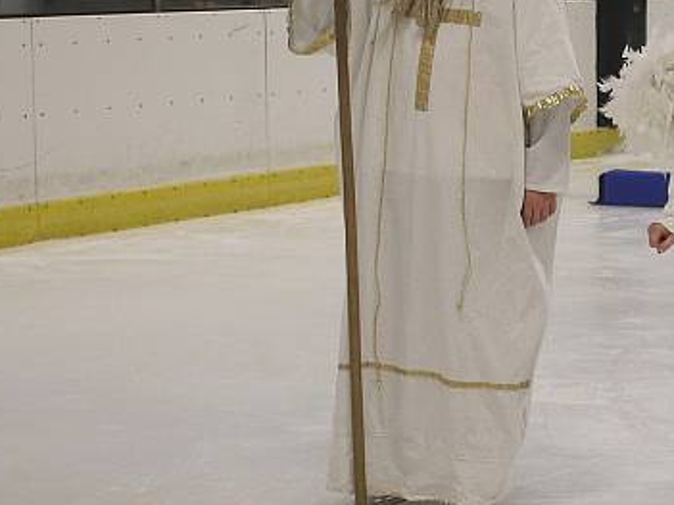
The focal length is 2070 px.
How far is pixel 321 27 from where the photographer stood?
496 centimetres

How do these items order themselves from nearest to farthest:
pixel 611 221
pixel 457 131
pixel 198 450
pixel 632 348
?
pixel 457 131 < pixel 198 450 < pixel 632 348 < pixel 611 221

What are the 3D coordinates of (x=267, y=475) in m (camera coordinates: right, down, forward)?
(-0.18, 0.57, 5.39)

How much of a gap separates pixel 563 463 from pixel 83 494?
49.0 inches

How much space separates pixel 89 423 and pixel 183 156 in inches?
191

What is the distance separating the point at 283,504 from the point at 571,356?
6.70 feet

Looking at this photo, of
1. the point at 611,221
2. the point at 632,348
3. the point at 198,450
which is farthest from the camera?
the point at 611,221

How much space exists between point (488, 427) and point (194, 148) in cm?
623

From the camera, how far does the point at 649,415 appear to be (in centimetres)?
599

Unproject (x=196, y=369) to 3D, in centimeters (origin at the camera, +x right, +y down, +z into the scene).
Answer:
(-45, 38, 681)

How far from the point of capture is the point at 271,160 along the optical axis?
1135 cm

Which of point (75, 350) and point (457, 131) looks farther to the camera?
point (75, 350)

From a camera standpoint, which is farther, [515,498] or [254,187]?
[254,187]

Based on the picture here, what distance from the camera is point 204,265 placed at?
30.0 ft

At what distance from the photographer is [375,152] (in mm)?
4888

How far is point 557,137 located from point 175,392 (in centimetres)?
204

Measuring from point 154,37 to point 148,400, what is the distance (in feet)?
15.0

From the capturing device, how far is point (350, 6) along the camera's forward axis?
4.95 m

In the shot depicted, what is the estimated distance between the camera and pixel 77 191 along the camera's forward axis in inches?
402

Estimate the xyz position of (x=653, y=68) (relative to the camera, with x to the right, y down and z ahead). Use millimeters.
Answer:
(927, -539, 6006)

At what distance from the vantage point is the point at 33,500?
5207 mm

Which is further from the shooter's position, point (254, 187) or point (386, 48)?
point (254, 187)

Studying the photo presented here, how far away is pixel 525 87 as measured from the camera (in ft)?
15.6
